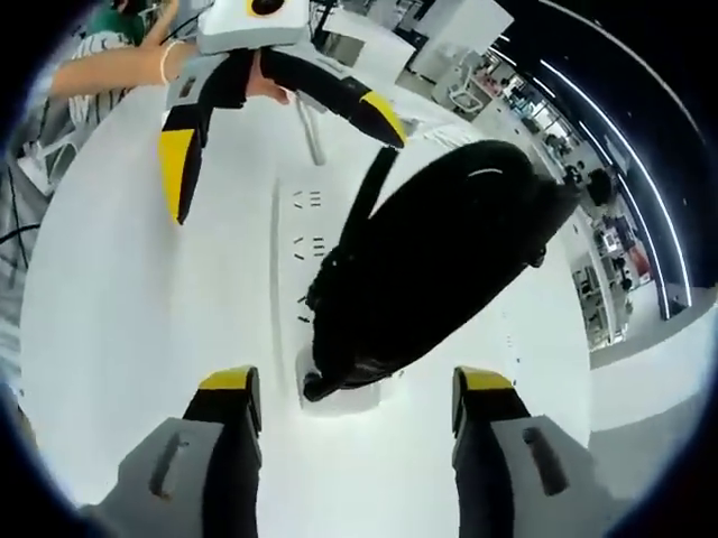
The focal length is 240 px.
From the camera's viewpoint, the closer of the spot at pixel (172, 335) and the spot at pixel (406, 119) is the spot at pixel (172, 335).
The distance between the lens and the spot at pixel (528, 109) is 2500 mm.
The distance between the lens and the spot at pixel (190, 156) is 85 mm.
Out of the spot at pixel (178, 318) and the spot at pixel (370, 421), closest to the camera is the spot at pixel (178, 318).
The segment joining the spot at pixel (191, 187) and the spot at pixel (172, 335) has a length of 112 mm.
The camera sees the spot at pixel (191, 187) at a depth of 89 mm.
